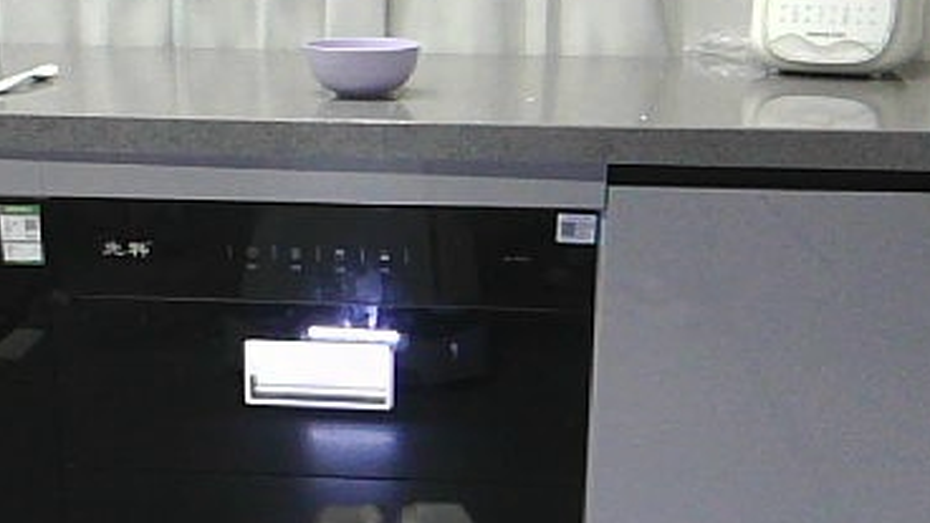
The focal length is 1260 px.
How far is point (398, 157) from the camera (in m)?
1.271
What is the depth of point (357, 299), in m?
1.332
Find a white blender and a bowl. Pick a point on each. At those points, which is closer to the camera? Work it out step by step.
White blender: at (837, 8), depth ≈ 154.0 cm
Bowl: at (372, 66), depth ≈ 135.8 cm
Comparison: 135.8 < 154.0
Closer to the camera: bowl
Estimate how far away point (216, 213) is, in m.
1.316
